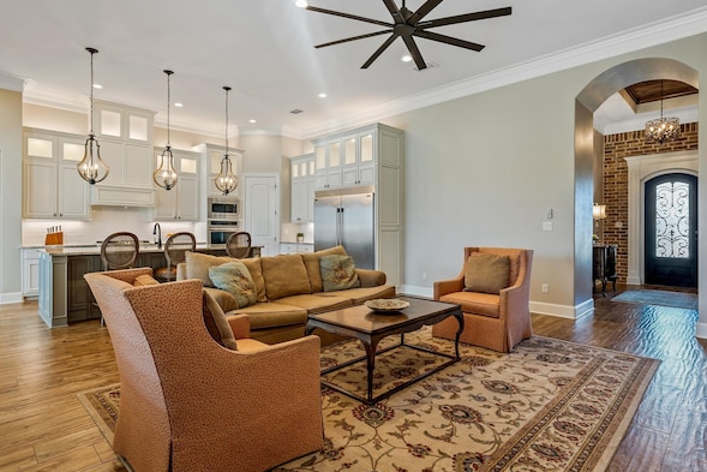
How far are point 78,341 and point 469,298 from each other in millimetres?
3895

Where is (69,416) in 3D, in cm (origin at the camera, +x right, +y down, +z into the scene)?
(-172, 109, 231)

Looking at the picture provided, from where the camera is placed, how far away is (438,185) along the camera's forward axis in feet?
19.9

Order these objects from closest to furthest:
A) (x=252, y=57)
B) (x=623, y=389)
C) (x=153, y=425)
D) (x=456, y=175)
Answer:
(x=153, y=425) → (x=623, y=389) → (x=252, y=57) → (x=456, y=175)

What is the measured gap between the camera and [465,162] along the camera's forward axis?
575 centimetres

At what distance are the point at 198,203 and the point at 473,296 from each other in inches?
234

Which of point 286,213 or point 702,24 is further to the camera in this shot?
point 286,213

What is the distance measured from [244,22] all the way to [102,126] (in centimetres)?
386

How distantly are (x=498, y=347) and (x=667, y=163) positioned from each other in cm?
615

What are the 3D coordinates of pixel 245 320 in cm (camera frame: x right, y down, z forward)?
(-71, 55, 252)

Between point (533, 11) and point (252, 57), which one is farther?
point (252, 57)

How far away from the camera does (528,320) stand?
155 inches

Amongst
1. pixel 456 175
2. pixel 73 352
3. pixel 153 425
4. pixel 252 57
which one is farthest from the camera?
pixel 456 175

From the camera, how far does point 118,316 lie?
156cm

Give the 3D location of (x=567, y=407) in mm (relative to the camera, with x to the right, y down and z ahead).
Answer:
(1334, 1073, 2441)

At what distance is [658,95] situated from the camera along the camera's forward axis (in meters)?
6.52

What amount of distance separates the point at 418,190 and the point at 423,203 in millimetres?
241

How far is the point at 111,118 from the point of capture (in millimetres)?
6382

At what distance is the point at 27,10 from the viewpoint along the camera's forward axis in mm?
3702

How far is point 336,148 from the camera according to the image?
678 cm

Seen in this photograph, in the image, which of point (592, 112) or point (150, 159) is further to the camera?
point (150, 159)

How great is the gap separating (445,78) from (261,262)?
12.4 ft

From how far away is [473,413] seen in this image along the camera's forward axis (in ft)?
7.72
